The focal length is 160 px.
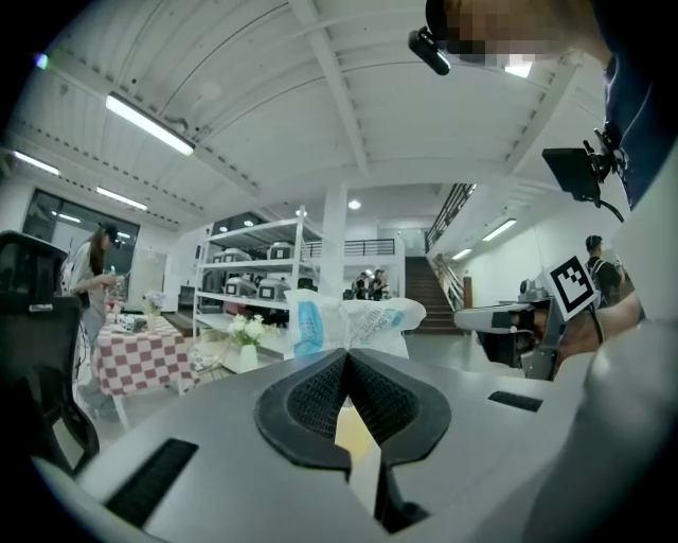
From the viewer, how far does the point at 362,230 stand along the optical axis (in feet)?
25.765

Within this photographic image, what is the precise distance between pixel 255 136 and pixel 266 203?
4.087ft

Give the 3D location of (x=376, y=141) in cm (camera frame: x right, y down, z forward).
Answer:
(39.0, -153.9, 159.0)

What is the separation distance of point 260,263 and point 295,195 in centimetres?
134.6

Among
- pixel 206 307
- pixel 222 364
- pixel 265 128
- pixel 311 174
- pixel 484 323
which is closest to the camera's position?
pixel 484 323

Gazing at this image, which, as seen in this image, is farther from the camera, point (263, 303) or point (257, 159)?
point (257, 159)

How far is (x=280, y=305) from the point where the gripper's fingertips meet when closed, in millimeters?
1485

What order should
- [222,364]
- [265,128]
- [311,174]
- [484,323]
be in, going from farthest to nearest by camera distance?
[311,174] → [222,364] → [265,128] → [484,323]

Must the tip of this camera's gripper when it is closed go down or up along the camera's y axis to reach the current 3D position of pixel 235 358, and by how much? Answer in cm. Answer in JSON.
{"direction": "down", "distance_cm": 117.2}

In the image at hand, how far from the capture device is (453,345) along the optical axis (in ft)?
7.650

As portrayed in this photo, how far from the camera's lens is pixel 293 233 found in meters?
1.862

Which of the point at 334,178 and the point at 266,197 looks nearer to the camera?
the point at 334,178

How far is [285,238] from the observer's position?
6.739 ft

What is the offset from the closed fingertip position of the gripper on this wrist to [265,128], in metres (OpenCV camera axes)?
(-0.898, -1.666, 1.251)

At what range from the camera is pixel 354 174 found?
6.585 feet

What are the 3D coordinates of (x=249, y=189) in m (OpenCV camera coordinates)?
(-1.576, -1.363, 2.294)

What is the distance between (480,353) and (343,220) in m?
2.794

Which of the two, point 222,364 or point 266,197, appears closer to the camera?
point 222,364

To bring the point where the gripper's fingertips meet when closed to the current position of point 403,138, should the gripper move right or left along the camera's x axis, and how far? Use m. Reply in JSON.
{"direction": "right", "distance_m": 0.683}

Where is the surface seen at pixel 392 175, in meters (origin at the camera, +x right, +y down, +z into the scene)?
(0.638, -1.251, 1.882)

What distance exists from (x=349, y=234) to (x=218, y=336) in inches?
272.97

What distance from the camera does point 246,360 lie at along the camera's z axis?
0.530 metres

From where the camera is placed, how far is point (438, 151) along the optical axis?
5.209 feet

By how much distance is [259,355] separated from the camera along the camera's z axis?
201.5 centimetres

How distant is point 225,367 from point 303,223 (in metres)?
2.061

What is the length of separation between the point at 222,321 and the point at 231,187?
2.273m

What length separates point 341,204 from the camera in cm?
202.8
